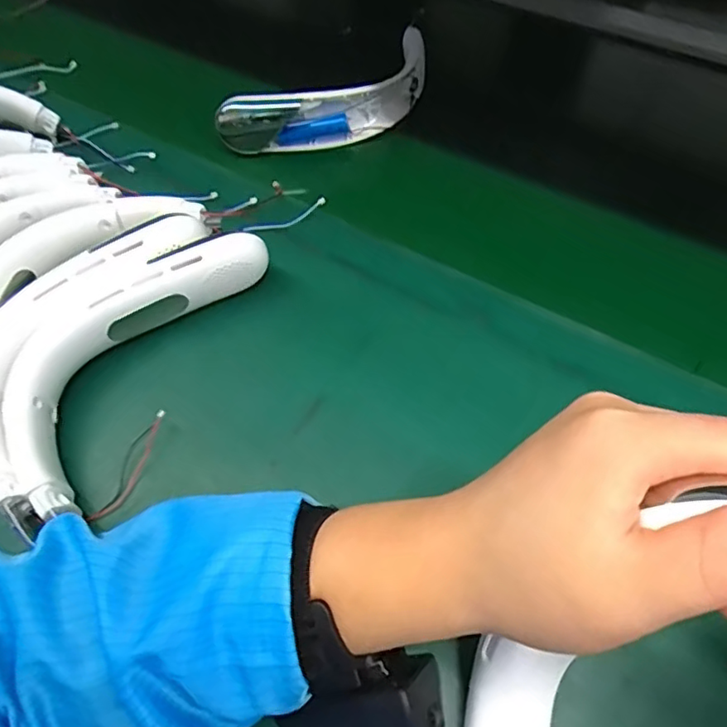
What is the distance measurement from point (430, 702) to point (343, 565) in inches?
3.08

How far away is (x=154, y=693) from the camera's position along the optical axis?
0.215 meters

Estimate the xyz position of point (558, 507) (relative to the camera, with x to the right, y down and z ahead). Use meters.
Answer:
(0.057, 0.042, 0.167)

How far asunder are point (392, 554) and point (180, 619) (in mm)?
82

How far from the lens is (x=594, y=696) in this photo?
0.299 m

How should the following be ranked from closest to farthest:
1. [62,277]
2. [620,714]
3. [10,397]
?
[620,714]
[10,397]
[62,277]

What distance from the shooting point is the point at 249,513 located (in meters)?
0.233

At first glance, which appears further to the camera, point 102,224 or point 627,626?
point 102,224

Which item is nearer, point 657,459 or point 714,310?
point 657,459

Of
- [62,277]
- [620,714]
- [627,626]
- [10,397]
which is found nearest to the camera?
[627,626]

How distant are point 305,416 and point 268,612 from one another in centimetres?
18.8

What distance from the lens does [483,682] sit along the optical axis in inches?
10.98

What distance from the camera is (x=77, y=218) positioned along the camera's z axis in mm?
443

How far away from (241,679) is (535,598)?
0.382 ft

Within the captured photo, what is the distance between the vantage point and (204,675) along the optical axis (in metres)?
0.209

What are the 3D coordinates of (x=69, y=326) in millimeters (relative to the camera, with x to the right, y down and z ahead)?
(-196, -25, 381)

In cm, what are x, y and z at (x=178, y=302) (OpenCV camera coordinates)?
(-13.4, -4.4, 41.2)

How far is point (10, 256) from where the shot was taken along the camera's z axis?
41.2cm

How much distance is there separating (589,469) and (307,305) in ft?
0.971

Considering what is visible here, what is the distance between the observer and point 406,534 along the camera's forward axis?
206mm

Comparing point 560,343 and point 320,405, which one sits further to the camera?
point 560,343

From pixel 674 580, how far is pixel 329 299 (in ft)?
1.072

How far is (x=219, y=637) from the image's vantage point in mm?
210
